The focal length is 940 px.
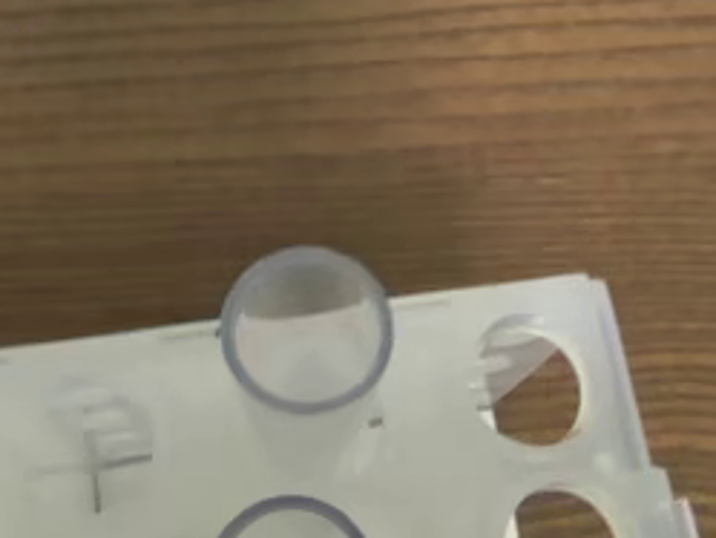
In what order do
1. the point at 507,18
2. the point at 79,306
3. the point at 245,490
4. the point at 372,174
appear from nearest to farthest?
the point at 245,490 → the point at 79,306 → the point at 372,174 → the point at 507,18

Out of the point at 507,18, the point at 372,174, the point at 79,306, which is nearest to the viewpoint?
the point at 79,306

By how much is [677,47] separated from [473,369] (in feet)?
0.566

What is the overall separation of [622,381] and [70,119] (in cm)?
16.3

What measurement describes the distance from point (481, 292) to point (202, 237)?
0.111 metres

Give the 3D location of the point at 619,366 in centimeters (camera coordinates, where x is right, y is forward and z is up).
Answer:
(3.7, 13.3, -1.4)

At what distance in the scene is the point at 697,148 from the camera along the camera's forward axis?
0.848 feet

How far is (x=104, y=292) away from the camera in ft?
0.737

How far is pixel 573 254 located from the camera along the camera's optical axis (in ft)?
0.797

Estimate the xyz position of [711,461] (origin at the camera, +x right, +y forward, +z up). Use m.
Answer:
(0.086, 0.228, -0.047)

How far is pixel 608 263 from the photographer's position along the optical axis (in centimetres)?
24.3

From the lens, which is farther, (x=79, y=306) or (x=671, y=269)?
(x=671, y=269)

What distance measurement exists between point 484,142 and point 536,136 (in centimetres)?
1.4

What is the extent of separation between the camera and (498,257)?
24.1 cm

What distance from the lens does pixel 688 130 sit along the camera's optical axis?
0.260 metres

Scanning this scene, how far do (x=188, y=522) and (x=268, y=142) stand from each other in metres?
0.137

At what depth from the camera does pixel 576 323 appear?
0.449ft

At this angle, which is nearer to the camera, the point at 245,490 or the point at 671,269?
the point at 245,490

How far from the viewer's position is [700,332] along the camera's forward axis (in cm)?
23.9

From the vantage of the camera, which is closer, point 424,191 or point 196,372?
point 196,372

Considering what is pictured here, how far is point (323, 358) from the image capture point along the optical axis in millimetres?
130

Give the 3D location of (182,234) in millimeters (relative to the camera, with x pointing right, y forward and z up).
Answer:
(-43, 232, 8)
